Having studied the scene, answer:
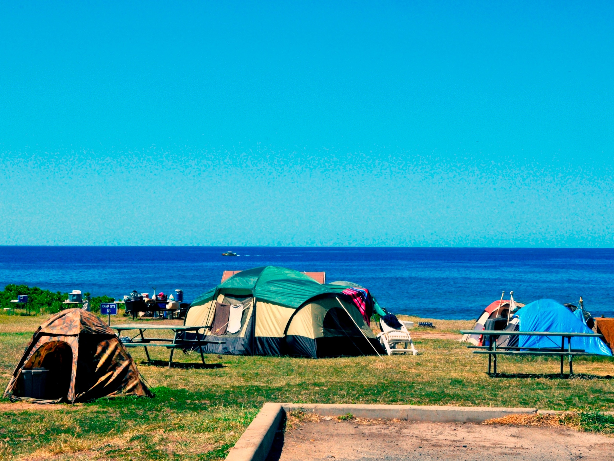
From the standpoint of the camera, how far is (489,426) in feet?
24.3

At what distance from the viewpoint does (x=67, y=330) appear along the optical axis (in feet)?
31.6

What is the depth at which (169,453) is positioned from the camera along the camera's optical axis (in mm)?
6178

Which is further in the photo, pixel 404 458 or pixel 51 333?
pixel 51 333

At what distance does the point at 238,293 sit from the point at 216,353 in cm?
169

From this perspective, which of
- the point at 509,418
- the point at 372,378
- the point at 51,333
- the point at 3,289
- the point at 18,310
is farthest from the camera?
the point at 3,289

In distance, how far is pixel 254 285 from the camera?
56.1 feet

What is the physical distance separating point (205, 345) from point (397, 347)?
554 cm

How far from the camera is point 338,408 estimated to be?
25.6 ft

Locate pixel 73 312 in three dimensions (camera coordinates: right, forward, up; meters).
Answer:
(-3.72, 9.92, -1.31)

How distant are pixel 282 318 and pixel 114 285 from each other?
66503 millimetres

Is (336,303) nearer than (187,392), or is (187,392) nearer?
(187,392)

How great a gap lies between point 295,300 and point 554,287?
69667mm

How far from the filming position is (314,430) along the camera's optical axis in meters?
7.16

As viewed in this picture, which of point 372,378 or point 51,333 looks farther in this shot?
point 372,378

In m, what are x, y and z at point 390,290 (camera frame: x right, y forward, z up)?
(9.51, 71.00, -6.83)

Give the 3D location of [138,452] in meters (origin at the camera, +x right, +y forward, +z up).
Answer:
(-1.69, 6.28, -2.23)

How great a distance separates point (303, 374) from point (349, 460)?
267 inches

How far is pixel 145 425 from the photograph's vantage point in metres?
7.58

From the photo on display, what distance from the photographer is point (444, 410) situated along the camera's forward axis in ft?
25.2

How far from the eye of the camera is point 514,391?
10.8 meters

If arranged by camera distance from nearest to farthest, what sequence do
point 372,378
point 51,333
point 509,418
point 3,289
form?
point 509,418 < point 51,333 < point 372,378 < point 3,289

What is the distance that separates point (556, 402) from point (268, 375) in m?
5.44
